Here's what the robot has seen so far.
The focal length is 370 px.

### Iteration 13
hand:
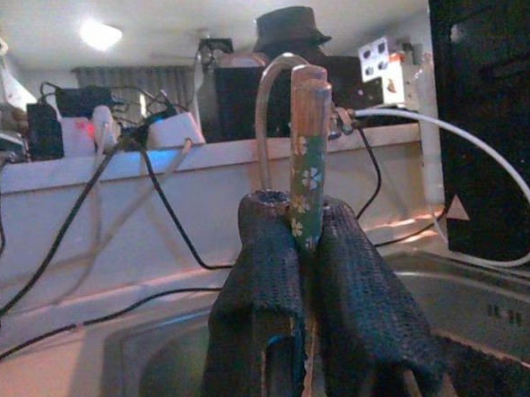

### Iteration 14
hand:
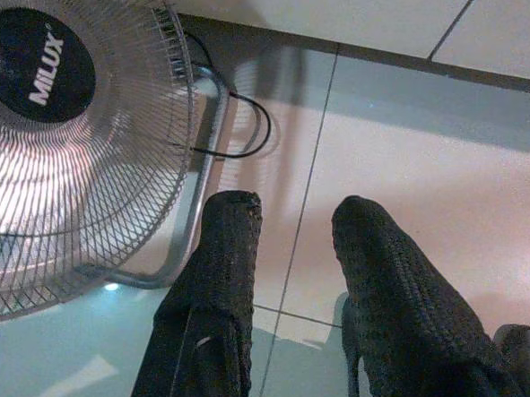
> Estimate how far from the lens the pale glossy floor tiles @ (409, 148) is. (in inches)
about 26.3 inches
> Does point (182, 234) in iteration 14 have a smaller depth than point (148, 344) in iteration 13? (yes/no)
no
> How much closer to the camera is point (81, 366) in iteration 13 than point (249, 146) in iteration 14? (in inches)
10.8 inches
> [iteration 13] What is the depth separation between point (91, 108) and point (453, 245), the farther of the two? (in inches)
about 3.5 inches
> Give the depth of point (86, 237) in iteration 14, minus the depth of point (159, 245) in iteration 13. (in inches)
-6.9 inches
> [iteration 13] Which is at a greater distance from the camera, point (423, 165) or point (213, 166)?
point (423, 165)
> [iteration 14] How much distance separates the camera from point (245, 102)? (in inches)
about 27.6 inches
